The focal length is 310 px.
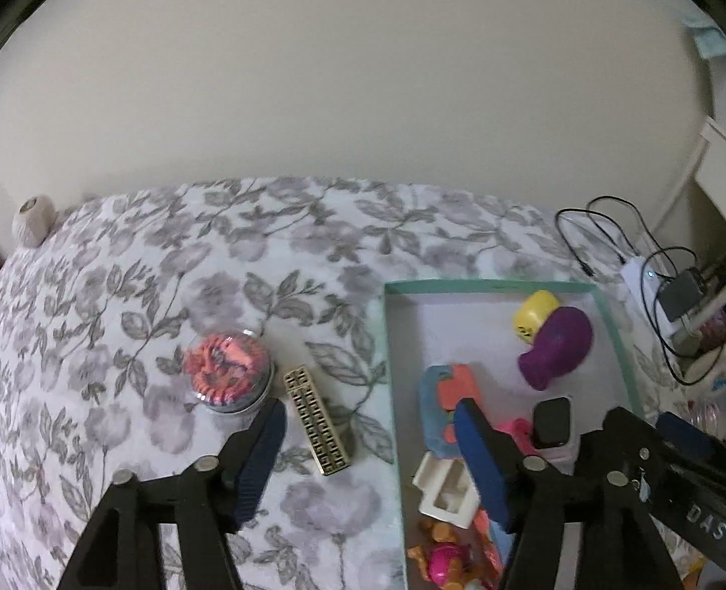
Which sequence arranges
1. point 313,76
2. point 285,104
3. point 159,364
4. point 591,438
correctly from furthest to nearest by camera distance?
point 285,104 > point 313,76 > point 159,364 > point 591,438

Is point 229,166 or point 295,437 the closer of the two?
point 295,437

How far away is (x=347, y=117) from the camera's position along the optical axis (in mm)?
346

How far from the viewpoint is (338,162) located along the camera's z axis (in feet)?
1.288

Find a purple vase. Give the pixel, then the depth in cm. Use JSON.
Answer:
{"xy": [557, 348], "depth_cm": 19.1}

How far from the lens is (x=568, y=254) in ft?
1.046

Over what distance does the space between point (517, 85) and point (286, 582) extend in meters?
0.534

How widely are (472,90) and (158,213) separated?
43.9 centimetres

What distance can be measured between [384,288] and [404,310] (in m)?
0.032

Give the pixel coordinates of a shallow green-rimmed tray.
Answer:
(394, 359)

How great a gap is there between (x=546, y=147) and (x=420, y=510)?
44.2 cm

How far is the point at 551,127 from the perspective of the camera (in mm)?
311

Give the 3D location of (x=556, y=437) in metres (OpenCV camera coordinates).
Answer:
(0.129, 0.092, 0.158)

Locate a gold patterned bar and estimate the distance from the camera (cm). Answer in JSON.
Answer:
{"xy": [316, 420], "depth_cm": 19.2}

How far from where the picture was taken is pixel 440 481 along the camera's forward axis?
0.518 ft

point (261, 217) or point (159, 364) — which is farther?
point (261, 217)

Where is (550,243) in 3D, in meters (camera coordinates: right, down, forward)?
(0.229, -0.069, 0.327)

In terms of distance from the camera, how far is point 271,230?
0.320 meters

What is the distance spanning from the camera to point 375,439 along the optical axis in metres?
0.198

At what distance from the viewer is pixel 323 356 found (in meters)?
0.236
